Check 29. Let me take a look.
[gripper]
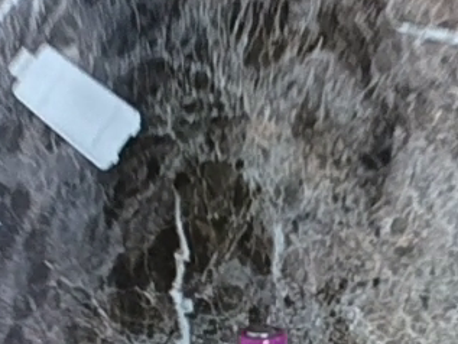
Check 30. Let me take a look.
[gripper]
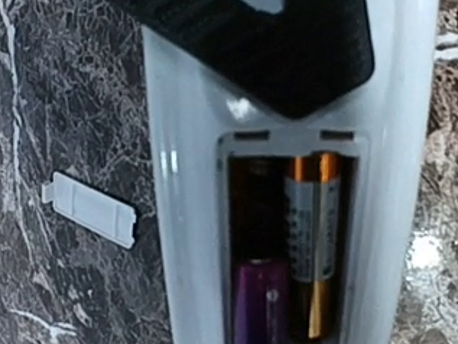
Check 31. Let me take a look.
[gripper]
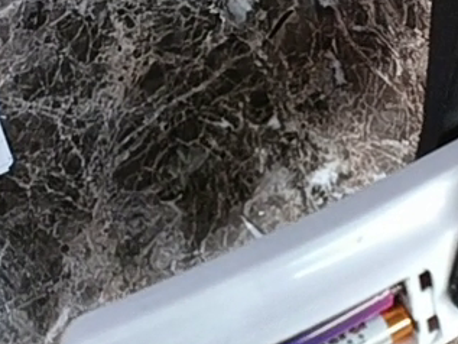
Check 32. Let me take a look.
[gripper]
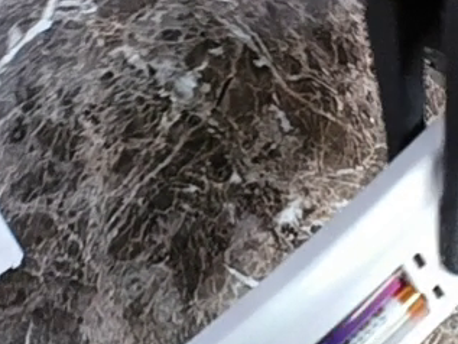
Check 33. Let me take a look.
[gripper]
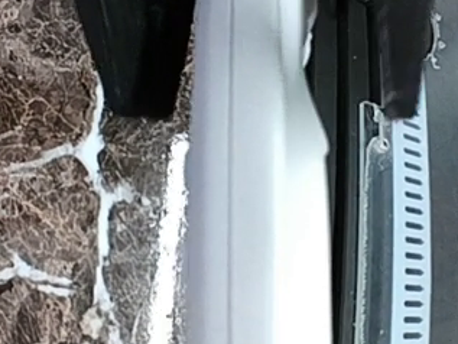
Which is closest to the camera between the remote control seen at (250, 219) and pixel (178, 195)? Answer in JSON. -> {"value": "remote control seen at (250, 219)"}
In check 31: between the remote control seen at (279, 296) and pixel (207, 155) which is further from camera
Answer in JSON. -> {"value": "pixel (207, 155)"}
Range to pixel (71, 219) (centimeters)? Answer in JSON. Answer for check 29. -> {"value_cm": 17.6}
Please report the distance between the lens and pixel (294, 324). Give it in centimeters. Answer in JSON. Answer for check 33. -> {"value_cm": 6.4}
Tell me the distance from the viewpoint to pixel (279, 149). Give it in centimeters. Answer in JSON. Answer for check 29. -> {"value_cm": 16.4}
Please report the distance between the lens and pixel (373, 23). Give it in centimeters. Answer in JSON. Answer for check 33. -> {"value_cm": 36.3}
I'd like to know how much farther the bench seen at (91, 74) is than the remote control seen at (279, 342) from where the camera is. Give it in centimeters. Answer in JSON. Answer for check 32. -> {"value_cm": 12.5}
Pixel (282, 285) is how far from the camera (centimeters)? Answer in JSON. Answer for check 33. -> {"value_cm": 6.3}
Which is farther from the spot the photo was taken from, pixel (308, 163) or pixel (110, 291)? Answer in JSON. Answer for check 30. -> {"value": "pixel (110, 291)"}
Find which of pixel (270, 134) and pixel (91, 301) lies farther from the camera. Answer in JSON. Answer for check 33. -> {"value": "pixel (91, 301)"}
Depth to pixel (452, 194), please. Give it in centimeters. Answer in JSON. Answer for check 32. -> {"value_cm": 11.3}
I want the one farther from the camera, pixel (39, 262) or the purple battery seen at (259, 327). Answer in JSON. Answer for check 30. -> {"value": "pixel (39, 262)"}
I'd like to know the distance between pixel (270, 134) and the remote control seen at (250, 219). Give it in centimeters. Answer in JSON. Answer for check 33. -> {"value_cm": 1.2}
